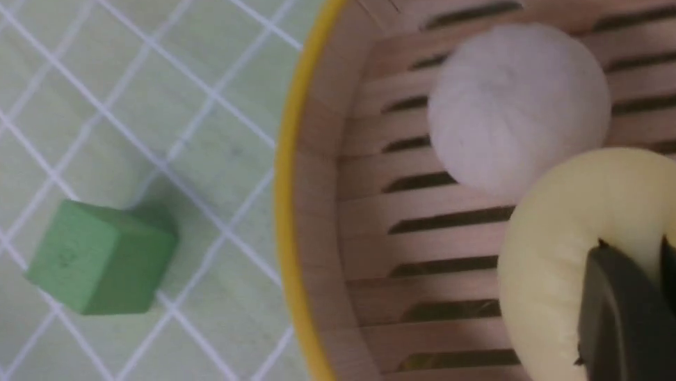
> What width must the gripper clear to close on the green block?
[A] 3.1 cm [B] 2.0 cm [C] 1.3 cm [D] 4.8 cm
D
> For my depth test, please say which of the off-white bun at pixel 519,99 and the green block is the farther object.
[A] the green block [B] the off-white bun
A
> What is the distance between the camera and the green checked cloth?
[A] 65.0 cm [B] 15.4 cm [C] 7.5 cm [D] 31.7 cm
D
